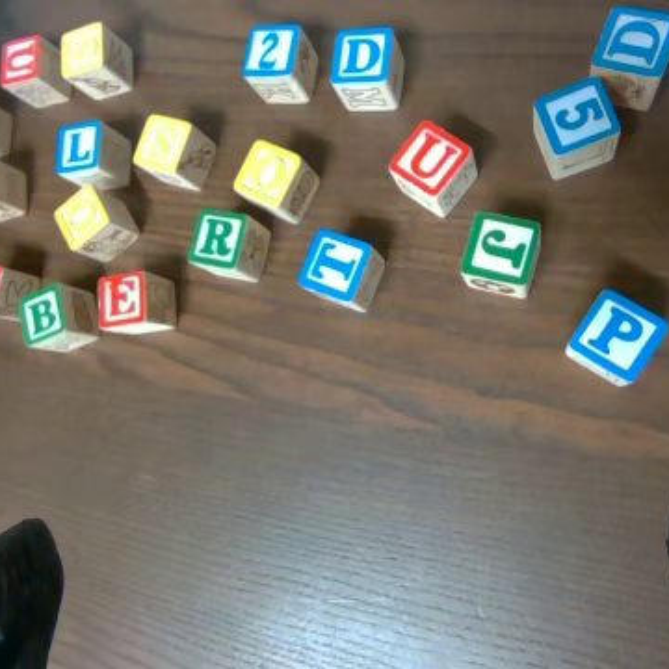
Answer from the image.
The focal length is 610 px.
If the red-faced cube seen at (433, 168) rolls and bumps the yellow-topped cube seen at (95, 222), does the yellow-topped cube seen at (95, 222) get pushed left or right as the camera sees it?
A: left B: right
Answer: A
If a person has spotted the red-faced cube seen at (433, 168), is looking leftward in the picture the right advice for finding the yellow-faced cube seen at (277, 183)?
A: yes B: no
Answer: A
If the yellow-topped cube seen at (95, 222) were moved halfway toward the yellow-faced cube seen at (277, 183), would it then be right of the yellow-faced cube seen at (277, 183) in the camera's view?
A: yes B: no
Answer: B
